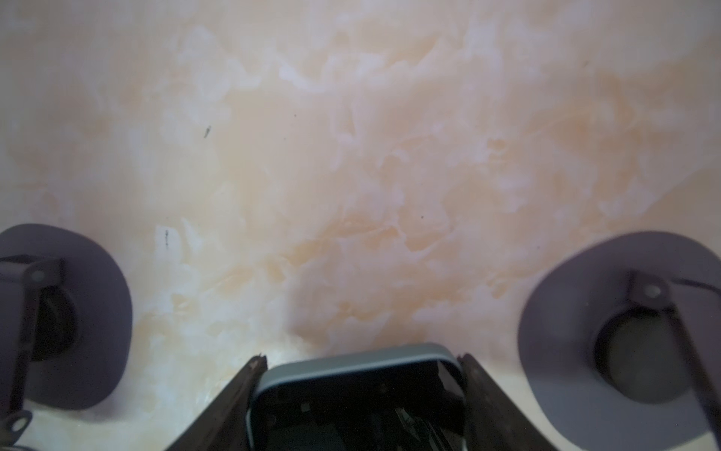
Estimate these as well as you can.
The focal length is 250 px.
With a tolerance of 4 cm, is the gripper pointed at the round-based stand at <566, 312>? nope
